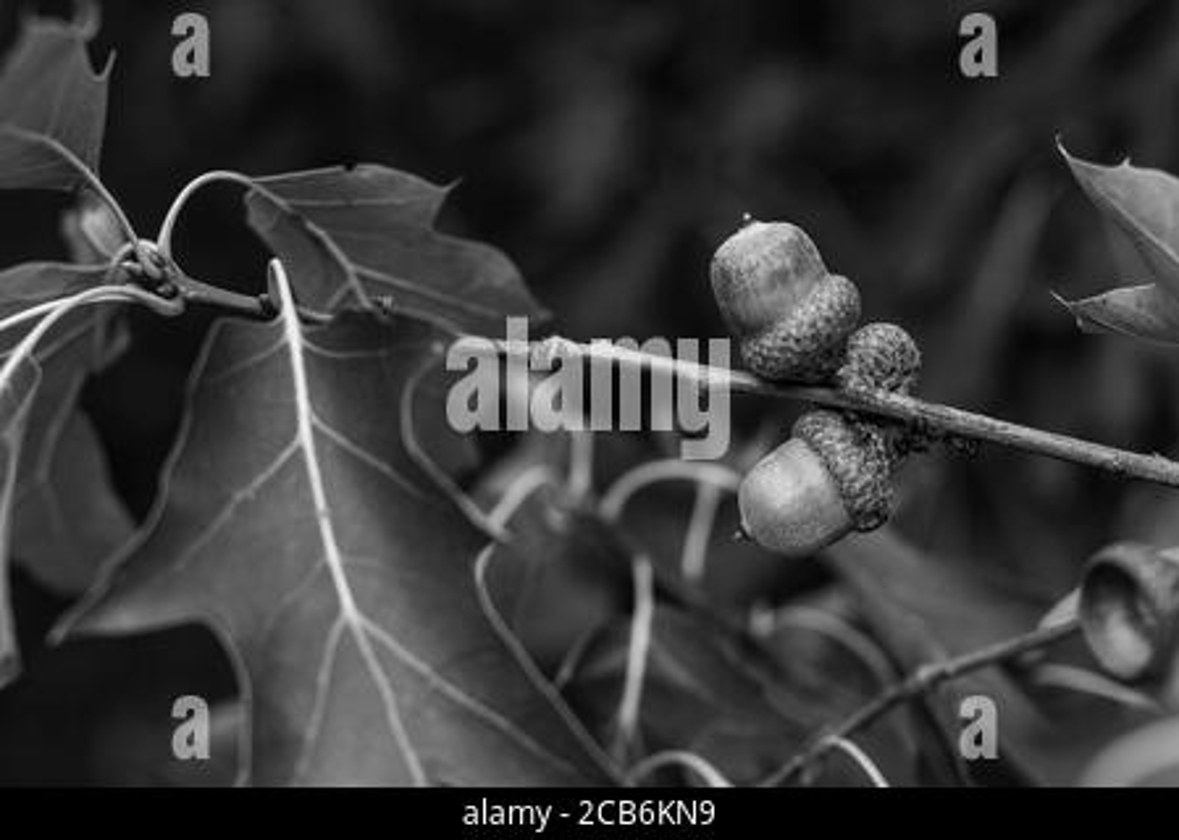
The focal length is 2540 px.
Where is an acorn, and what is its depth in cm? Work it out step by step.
Location: (783, 303)
Edges: (739, 232), (828, 376)
Apparent size = √((828 − 739)² + (376 − 232)²) = 169 px
True size ≈ 2.1 cm
Distance from the camera = focal length × true size ÷ apparent size = 2540 × 2.1 ÷ 169 = 31.6 cm
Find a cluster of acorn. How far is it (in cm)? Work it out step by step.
Location: (812, 350)
Edges: (781, 224), (838, 539)
Apparent size = √((838 − 781)² + (539 − 224)²) = 320 px
True size ≈ 4.0 cm
Distance from the camera = focal length × true size ÷ apparent size = 2540 × 4.0 ÷ 320 = 31.8 cm
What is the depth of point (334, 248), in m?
0.355
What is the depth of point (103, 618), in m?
0.340
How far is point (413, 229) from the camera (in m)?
0.352
